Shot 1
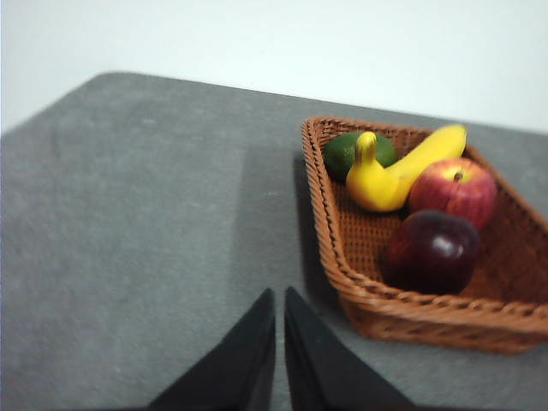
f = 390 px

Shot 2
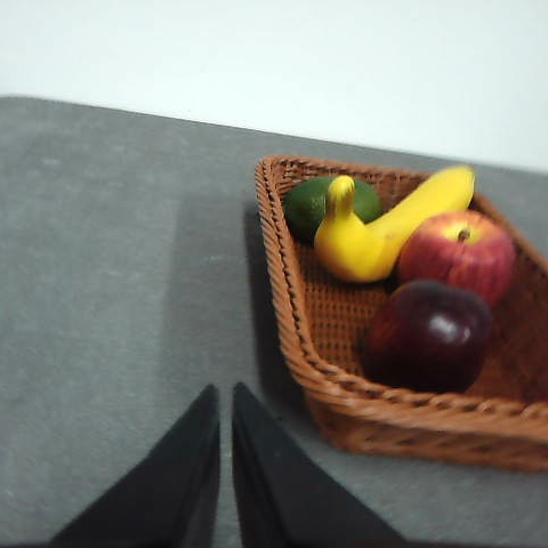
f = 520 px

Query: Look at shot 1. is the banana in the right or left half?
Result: right
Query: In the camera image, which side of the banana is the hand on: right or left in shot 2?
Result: left
